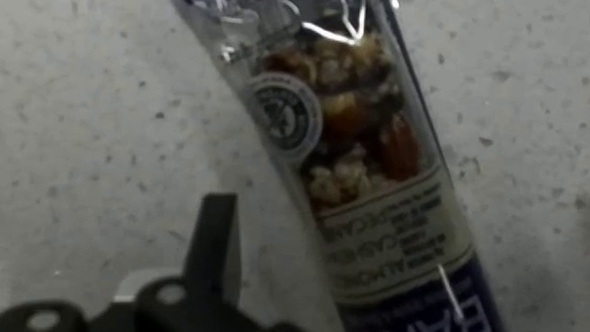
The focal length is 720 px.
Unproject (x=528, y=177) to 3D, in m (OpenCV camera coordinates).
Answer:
(0.057, 0.003, 0.176)

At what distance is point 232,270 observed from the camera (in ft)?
0.439

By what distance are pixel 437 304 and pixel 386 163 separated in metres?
0.035

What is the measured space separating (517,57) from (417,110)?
0.028 metres

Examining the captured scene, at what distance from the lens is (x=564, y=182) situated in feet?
0.578

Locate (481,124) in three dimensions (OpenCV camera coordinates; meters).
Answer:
(0.045, -0.010, 0.173)

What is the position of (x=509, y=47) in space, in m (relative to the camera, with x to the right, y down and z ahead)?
(0.050, -0.028, 0.169)

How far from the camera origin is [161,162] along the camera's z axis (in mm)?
178

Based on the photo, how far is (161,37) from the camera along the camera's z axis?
0.171 m

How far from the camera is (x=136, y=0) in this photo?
0.169 m

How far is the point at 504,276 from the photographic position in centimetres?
18.2

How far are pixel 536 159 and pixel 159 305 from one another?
0.345 feet

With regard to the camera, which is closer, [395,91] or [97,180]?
[395,91]

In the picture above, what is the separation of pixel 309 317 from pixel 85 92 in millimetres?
79

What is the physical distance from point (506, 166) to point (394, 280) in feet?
0.134

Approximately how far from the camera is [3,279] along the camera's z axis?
0.187m

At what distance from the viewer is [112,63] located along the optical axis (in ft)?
0.567

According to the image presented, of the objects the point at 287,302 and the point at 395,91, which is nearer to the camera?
the point at 395,91

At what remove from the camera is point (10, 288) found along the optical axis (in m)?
0.187

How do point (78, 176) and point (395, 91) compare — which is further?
point (78, 176)

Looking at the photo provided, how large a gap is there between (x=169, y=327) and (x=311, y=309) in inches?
3.37
